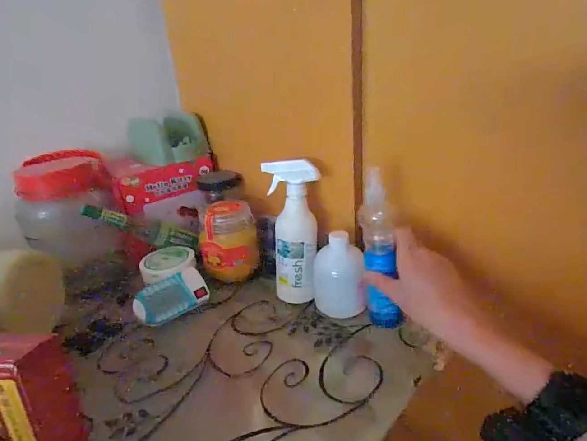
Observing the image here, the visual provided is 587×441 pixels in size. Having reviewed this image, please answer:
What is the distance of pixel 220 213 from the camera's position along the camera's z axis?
0.609 meters

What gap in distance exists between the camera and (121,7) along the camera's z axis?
64.3cm

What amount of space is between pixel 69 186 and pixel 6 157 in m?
0.098

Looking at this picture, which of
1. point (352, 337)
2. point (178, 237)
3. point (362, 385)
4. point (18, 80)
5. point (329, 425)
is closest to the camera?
point (329, 425)

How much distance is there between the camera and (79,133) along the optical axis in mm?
681

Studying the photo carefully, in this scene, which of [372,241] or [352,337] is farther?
[352,337]

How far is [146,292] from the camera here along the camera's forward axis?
565 millimetres

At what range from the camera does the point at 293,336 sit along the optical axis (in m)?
0.507

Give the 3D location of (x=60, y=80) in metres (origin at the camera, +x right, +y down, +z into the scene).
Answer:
(-0.404, -0.242, 0.607)

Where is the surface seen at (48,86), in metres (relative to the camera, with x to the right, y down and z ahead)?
(-0.418, -0.227, 0.594)

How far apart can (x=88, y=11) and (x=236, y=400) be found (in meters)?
0.671

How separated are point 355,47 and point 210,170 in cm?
39.9

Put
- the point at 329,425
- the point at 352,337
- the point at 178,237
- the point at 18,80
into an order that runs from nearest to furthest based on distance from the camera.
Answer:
the point at 329,425
the point at 352,337
the point at 18,80
the point at 178,237

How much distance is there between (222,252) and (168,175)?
8.41 inches

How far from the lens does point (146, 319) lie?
55.1 cm

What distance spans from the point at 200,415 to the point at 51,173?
19.10 inches

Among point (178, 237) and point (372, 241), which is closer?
point (372, 241)

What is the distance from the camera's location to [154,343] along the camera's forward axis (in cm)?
52.9

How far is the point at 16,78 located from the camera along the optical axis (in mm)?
548

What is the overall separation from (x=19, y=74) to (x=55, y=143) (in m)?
0.136

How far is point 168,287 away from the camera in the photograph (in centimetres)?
58.1

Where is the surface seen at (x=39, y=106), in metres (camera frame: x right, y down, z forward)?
(-0.436, -0.195, 0.600)

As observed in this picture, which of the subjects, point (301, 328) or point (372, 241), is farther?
point (301, 328)
